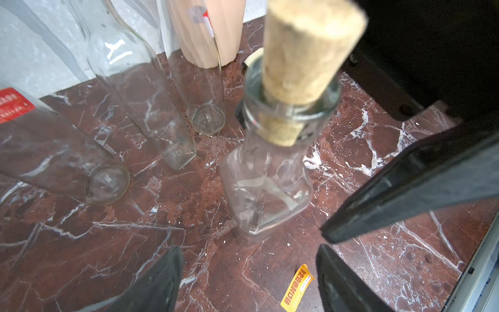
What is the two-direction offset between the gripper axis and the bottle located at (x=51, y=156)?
In the plane at right angles to the fingers, the tool must move to align with the bottle located at (x=51, y=156) by 0.211 m to the left and 0.003 m up.
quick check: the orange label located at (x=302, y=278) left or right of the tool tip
From the hand's current position, the orange label located at (x=302, y=278) is to the right.
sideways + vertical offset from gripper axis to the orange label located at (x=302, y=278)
The alignment correction needed for the orange label located at (x=302, y=278) in the gripper's own frame is 0.076 m to the right and 0.169 m down.
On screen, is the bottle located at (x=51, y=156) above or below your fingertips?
The bottle located at (x=51, y=156) appears above the fingertips in the image.
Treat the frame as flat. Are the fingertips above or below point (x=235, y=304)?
In the frame, the fingertips are above point (x=235, y=304).
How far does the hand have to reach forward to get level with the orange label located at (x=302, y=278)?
In the pointing direction, the distance still to close between the jaws and the orange label located at (x=302, y=278) is 0.084 m.
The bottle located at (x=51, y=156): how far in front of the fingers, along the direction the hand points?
Only counting the approach direction, the bottle located at (x=51, y=156) is forward of the fingertip plane by 0.103 m.
